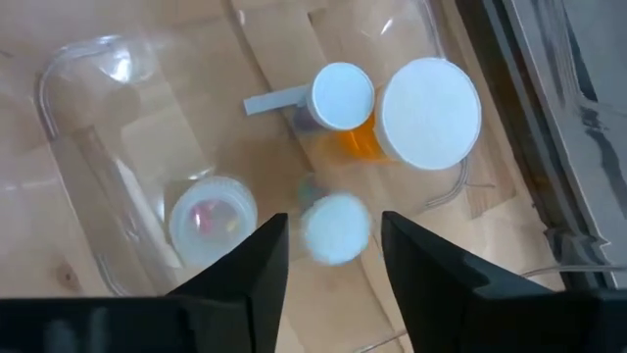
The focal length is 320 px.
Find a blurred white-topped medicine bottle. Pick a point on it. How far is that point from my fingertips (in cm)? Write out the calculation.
Where the fingertips would meet: at (341, 228), depth ≈ 10.9 cm
Blurred white-topped medicine bottle: at (336, 228), depth ≈ 11.6 cm
Forward = object depth - fingertip depth = 11.6 - 10.9 = 0.7 cm
Right of the fingertips ≈ -0.1 cm
Down from the fingertips ≈ 0.1 cm
Total distance = sqrt(forward^2 + right^2 + down^2) = sqrt(0.7^2 + (-0.1)^2 + 0.1^2) = 0.7 cm
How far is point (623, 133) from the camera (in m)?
0.22
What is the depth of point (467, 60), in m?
0.21
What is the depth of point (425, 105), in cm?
12.5
